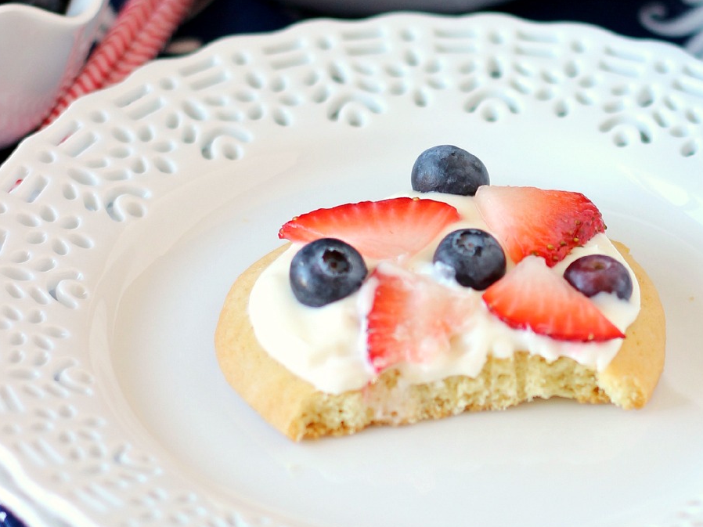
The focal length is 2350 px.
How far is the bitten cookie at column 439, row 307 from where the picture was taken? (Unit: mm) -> Estimated at 452 mm.
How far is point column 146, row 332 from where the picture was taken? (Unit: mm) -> Estimated at 473 mm.
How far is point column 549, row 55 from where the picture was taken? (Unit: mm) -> Estimated at 528 mm.
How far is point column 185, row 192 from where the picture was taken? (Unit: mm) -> Estimated at 499 mm.
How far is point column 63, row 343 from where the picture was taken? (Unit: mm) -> Estimated at 461 mm.
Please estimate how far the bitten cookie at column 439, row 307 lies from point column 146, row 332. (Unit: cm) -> I'd say 6.4 cm.
